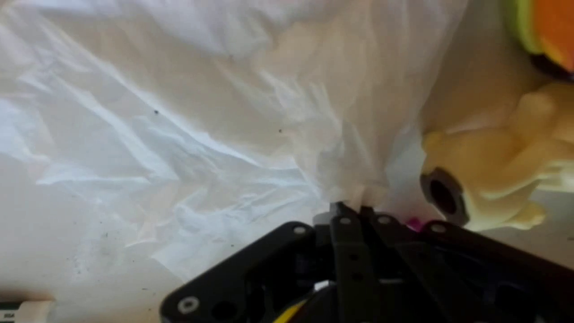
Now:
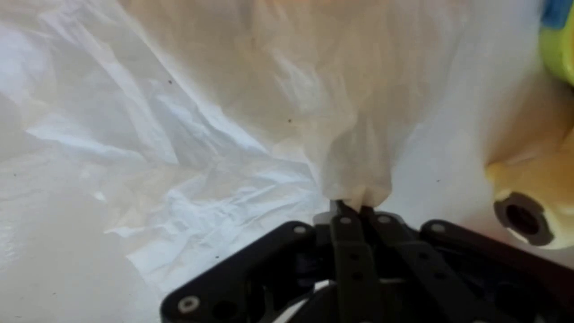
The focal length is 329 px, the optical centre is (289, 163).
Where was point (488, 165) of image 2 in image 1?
[426, 133]
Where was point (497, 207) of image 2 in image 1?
[423, 181]
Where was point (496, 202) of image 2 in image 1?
[422, 175]
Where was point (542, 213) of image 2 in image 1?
[461, 194]
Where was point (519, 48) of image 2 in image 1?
out of view
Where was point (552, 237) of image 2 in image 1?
[468, 219]
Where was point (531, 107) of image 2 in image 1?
[481, 72]
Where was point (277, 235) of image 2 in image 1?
on the gripper
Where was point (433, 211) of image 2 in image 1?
hidden
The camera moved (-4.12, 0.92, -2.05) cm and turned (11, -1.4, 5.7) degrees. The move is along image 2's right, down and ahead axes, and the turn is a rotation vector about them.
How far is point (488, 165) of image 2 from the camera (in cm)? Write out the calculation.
Same point in image 1: (426, 133)
Lens distortion: small
Without the rotation = (426, 133) rotated by (-11, 1.4, -5.7) degrees = (435, 182)
Parallax in x = 435 - 488 = -53 px
Pixels from centre = 435 - 289 = 146 px
Depth = (focal length * move right - pixels from centre * move ahead) / parallax = (329 * (-4.12) - 146 * (-2.05)) / (-53) = (-1355.48 - (-299.3)) / (-53) = -1056.18 / (-53) = 19.9 cm
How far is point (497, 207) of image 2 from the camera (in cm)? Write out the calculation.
Same point in image 1: (423, 181)
Lens distortion: small
Without the rotation = (423, 181) rotated by (-11, 1.4, -5.7) degrees = (440, 232)
Parallax in x = 440 - 497 = -57 px
Pixels from centre = 440 - 289 = 151 px
Depth = (focal length * move right - pixels from centre * move ahead) / parallax = (329 * (-4.12) - 151 * (-2.05)) / (-57) = (-1355.48 - (-309.55)) / (-57) = -1045.93 / (-57) = 18.3 cm
